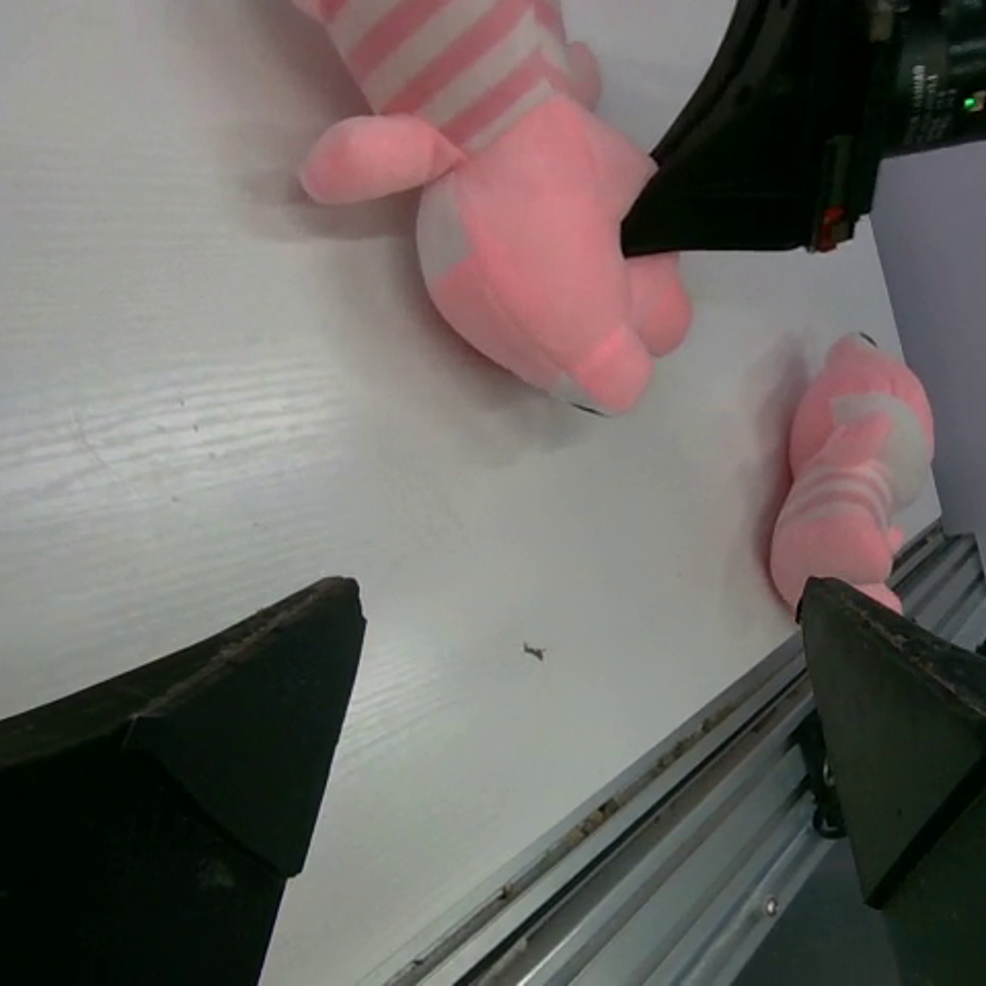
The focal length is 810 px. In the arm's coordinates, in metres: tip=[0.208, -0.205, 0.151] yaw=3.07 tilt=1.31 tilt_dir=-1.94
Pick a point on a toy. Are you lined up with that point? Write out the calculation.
Toy: pixel (479, 87)
Where the gripper would land if it went straight down: (230, 651)
Error right in the image ~ 0.027 m
Error up in the image ~ 0.184 m
Image right, in the arm's axes = (cos(yaw), sin(yaw)) = (cos(3.07), sin(3.07)) = (-0.997, 0.072)
Image up, in the arm's axes = (-sin(yaw), cos(yaw)) = (-0.072, -0.997)
Move = error right * image right + error up * image up = 0.027 * (-0.997, 0.072) + 0.184 * (-0.072, -0.997) = (-0.040, -0.182) m
Goal = tip + move = (0.208, -0.205) + (-0.040, -0.182) = (0.168, -0.387) m
Distance to move = sqrt((-0.040)**2 + (-0.182)**2) = 0.186 m
Lined up (within 0.02 m)? 0.186 >= 0.02, so no
